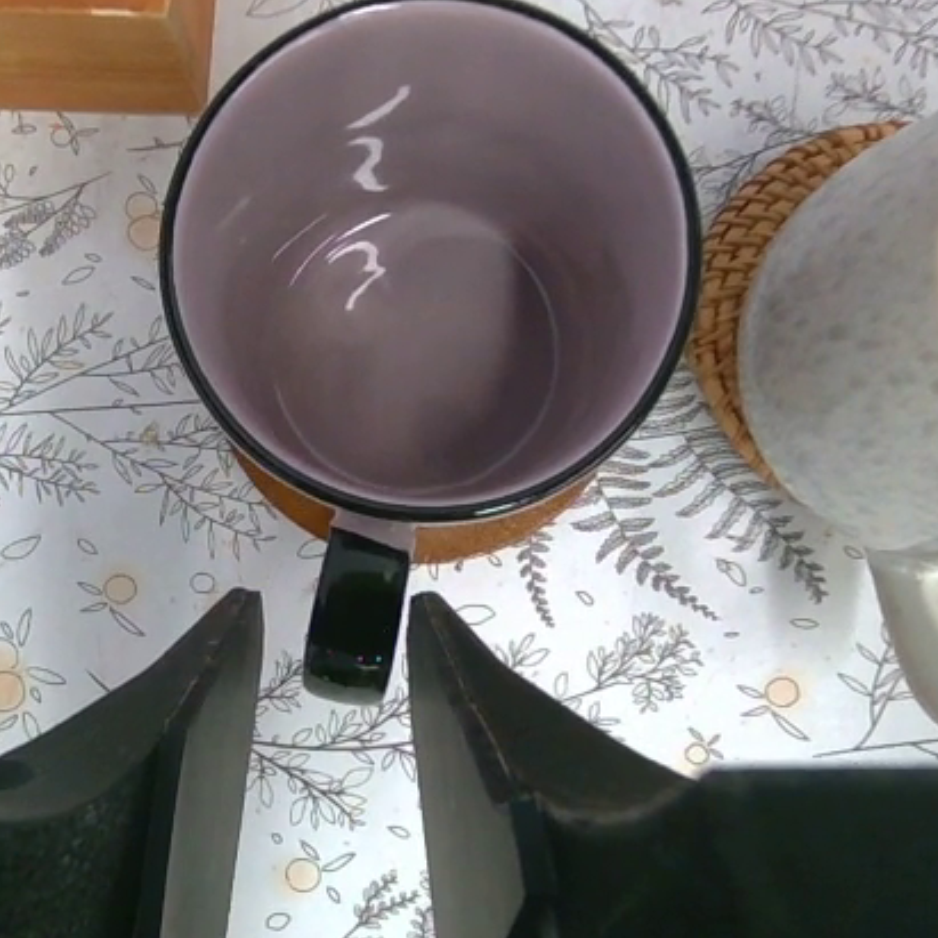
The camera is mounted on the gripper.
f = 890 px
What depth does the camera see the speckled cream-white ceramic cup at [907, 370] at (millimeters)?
~151 millimetres.
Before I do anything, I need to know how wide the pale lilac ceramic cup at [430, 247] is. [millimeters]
~85 millimetres.
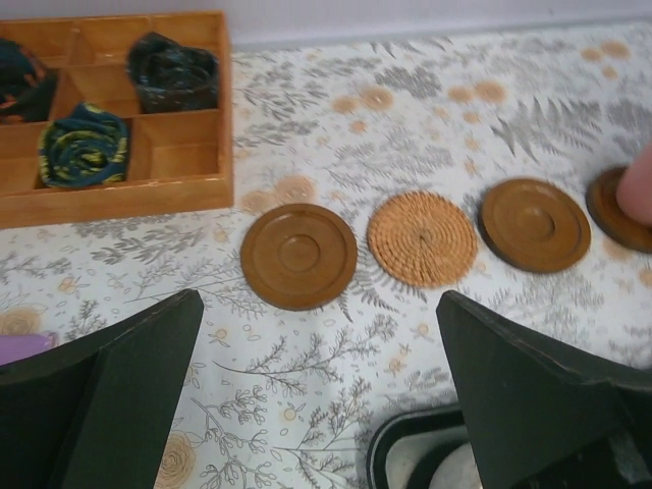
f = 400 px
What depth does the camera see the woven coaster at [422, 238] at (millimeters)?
~388 millimetres.
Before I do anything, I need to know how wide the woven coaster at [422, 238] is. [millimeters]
~105 millimetres.
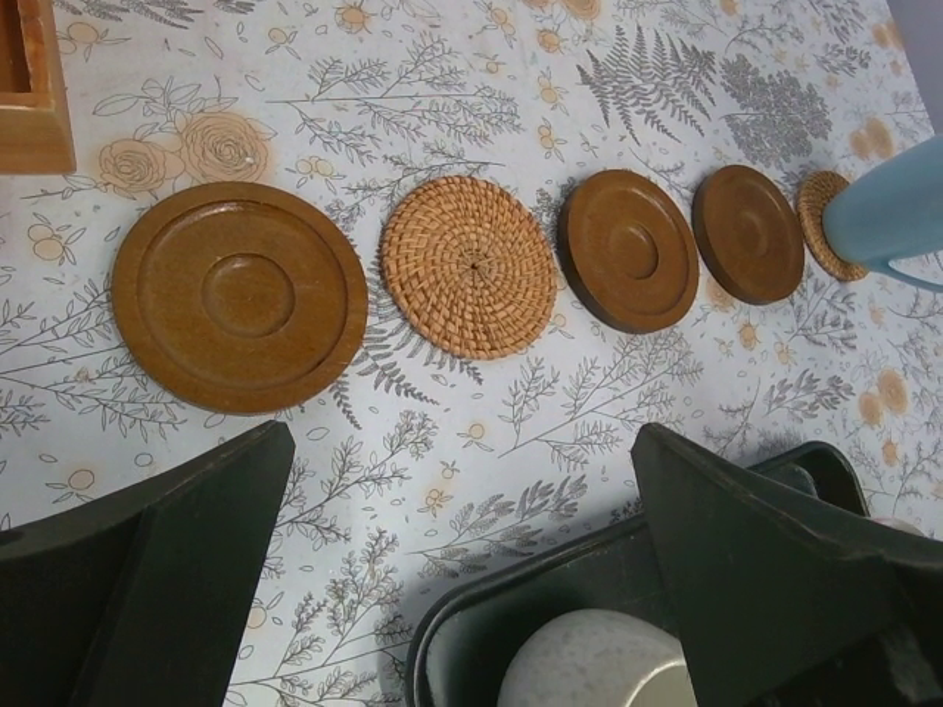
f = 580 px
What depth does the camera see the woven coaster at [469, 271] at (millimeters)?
~317 millimetres.
